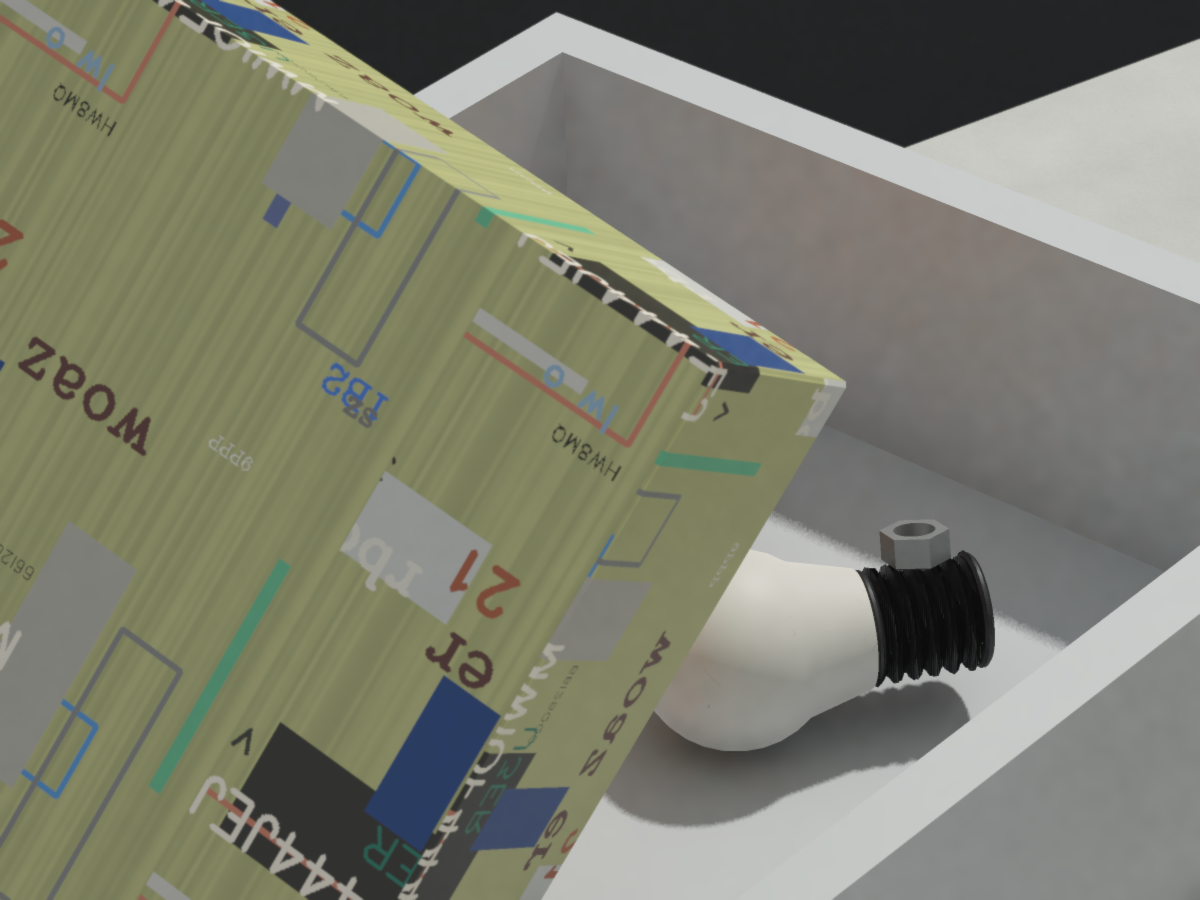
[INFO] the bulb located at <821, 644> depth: 110.7 cm.
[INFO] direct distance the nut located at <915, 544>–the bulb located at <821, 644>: 3.1 cm.
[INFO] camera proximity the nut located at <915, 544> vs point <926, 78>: The nut located at <915, 544>.
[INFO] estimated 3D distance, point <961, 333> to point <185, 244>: 32.4 cm.
